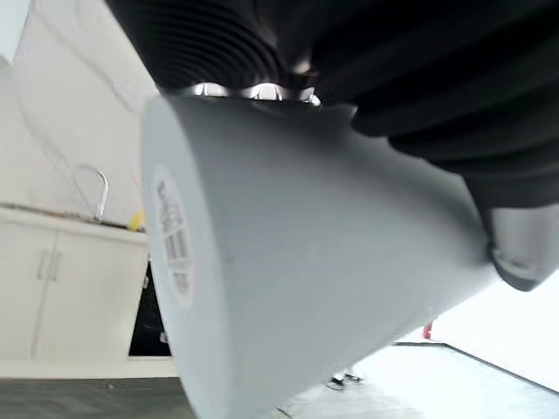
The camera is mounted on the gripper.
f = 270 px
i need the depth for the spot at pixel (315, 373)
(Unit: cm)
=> The spot at pixel (315, 373) sits 8.2cm from the camera.
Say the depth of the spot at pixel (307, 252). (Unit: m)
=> In camera coordinates, the spot at pixel (307, 252) has a depth of 0.070m.
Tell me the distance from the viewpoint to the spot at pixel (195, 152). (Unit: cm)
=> Seen from the camera, the spot at pixel (195, 152) lies at a depth of 7.0cm.
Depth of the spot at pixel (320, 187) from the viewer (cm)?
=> The camera sees the spot at pixel (320, 187) at a depth of 7.4cm.
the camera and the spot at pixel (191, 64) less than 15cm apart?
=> yep
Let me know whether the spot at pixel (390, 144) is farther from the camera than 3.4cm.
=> yep
